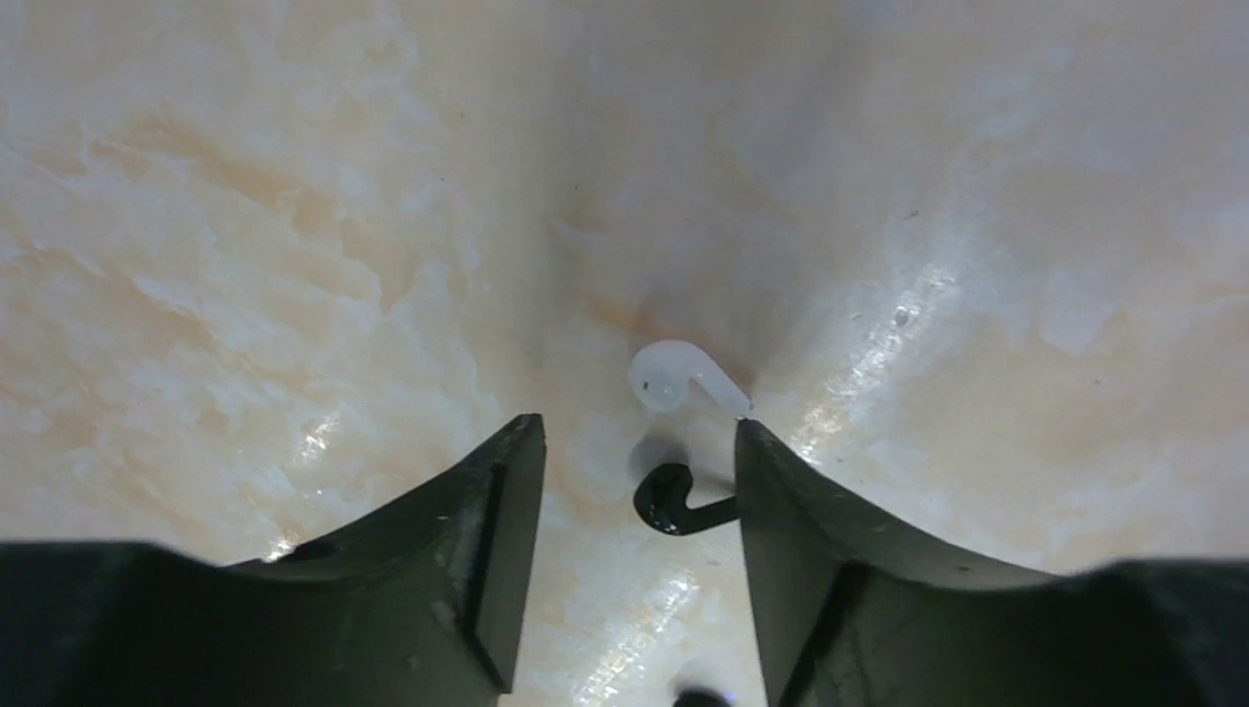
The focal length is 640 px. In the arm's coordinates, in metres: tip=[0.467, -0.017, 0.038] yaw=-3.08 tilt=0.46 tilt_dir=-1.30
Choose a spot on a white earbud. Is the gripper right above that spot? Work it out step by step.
White earbud: at (669, 361)
Going straight down, the gripper lands at: (641, 401)
Offset right in the image ≈ 0.007 m
Offset up in the image ≈ 0.013 m
Image right, in the arm's axes = (cos(yaw), sin(yaw)) = (cos(-3.08), sin(-3.08)) = (-0.998, -0.062)
Image up, in the arm's axes = (-sin(yaw), cos(yaw)) = (0.062, -0.998)
Move = offset right × image right + offset up × image up = 0.007 × (-0.998, -0.062) + 0.013 × (0.062, -0.998) = (-0.006, -0.013) m
Goal = tip + move = (0.467, -0.017) + (-0.006, -0.013) = (0.461, -0.030) m
Distance to move = √((-0.006)² + (-0.013)²) = 0.014 m
Lined up (within 0.02 m)? 0.014 < 0.02, so yes
